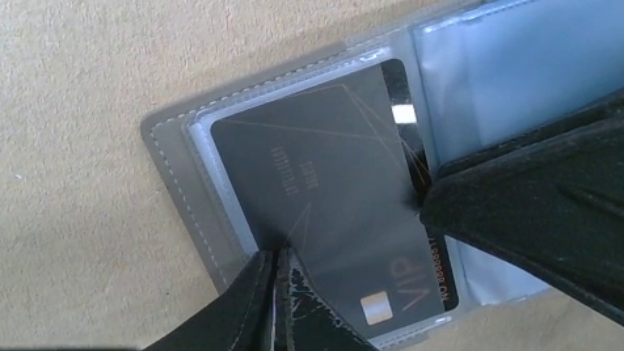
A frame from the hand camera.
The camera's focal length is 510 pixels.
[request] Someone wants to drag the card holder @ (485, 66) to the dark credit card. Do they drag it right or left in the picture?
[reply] Left.
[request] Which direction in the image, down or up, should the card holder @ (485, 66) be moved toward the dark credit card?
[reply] Down.
